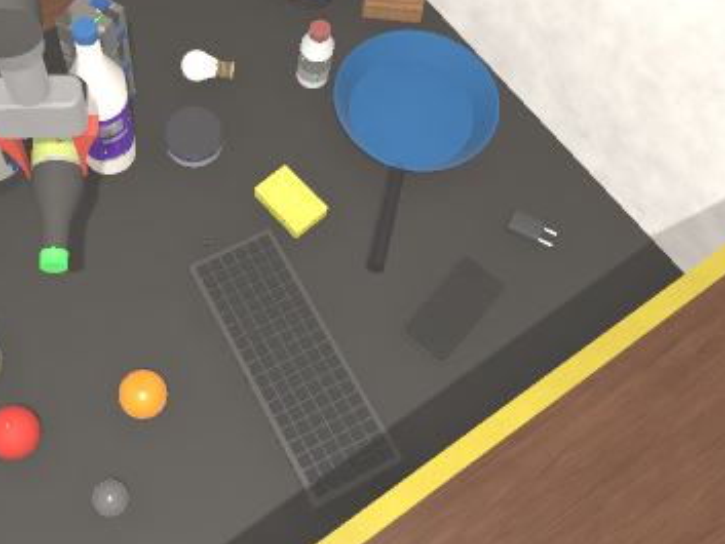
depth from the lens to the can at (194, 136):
1.3 metres
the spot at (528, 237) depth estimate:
1.3 metres
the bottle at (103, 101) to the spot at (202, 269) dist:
0.3 metres
